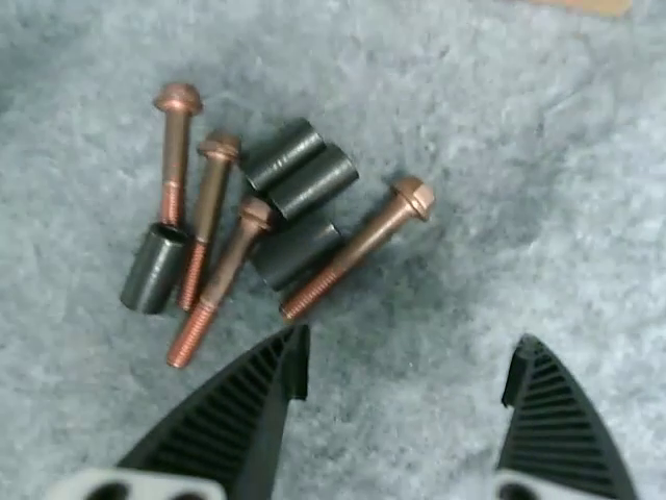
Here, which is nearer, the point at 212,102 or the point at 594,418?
the point at 594,418

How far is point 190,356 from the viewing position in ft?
0.60

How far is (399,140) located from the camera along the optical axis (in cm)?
19.2

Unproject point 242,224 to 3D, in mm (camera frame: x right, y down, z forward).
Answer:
(-39, -10, 182)

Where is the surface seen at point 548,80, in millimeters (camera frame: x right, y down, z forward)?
(81, -67, 187)

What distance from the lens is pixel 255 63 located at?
0.690ft

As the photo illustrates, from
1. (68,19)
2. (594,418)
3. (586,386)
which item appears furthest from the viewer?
(68,19)

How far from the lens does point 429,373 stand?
17.0cm

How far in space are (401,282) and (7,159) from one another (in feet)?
0.63

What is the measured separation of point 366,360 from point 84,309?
0.394 ft

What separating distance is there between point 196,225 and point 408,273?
8.7 centimetres

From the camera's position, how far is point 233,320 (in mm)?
186

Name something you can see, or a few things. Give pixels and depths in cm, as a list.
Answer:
- bolts [359,244]: 17.8 cm

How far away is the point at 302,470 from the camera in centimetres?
17.0

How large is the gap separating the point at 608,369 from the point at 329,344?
0.10m

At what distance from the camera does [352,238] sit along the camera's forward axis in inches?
7.17

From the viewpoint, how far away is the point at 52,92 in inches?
8.80

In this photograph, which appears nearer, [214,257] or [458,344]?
[458,344]
